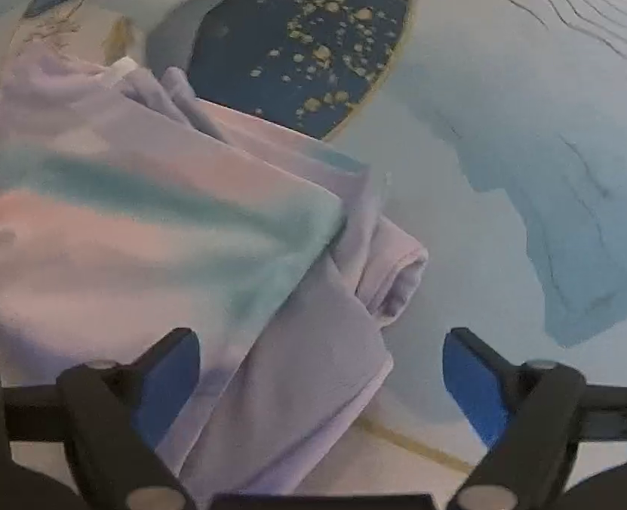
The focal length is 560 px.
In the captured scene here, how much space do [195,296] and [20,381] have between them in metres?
0.096

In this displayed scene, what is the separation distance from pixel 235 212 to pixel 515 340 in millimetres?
112

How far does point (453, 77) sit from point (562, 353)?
0.124 m

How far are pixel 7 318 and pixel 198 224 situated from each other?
98 mm

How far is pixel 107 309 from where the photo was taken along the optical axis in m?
0.201

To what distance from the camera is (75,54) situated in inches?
11.12

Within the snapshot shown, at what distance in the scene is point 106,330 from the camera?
19.7cm

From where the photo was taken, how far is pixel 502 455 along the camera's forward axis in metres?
0.069

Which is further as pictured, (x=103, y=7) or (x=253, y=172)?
(x=103, y=7)

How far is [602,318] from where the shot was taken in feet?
0.618

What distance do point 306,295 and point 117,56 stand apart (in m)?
0.177

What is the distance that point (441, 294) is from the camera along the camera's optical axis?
0.205 metres

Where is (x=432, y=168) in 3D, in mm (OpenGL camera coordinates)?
(48, 34, -220)

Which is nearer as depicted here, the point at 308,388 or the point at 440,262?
the point at 308,388

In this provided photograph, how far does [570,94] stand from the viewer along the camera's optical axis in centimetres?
21.7

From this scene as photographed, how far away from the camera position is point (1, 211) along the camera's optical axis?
0.229 metres

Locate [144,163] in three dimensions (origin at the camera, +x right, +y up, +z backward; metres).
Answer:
(-0.067, 0.036, -0.216)

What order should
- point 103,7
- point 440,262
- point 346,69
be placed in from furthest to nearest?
point 103,7
point 346,69
point 440,262

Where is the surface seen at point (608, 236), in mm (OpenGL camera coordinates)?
(114, 6, -197)

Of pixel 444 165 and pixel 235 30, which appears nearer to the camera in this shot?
pixel 444 165

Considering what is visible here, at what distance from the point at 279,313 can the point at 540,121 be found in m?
0.132

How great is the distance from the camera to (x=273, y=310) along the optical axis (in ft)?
0.621

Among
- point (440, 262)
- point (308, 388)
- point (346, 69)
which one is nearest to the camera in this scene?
point (308, 388)
